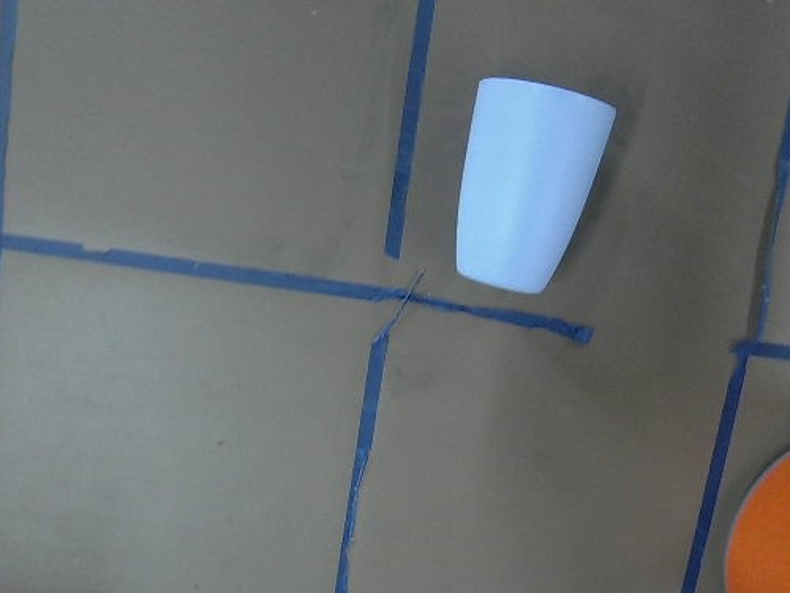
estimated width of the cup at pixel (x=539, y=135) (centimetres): 7.0
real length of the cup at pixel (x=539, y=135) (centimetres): 10.6
